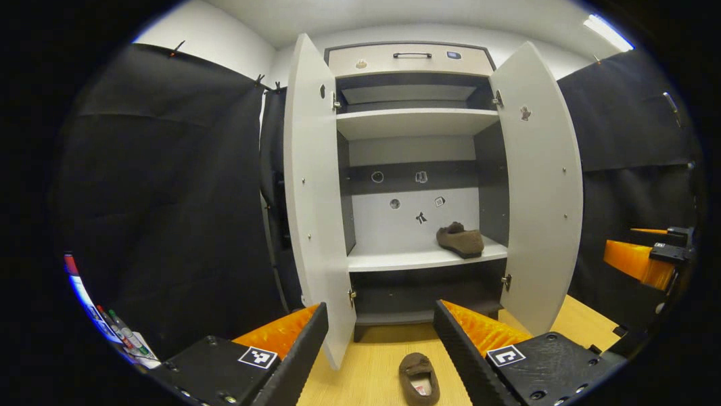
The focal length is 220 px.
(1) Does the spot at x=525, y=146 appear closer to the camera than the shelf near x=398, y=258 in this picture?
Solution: Yes.
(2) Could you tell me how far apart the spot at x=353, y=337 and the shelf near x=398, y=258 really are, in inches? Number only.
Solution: 14.4
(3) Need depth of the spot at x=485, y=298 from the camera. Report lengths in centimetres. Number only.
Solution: 55.7
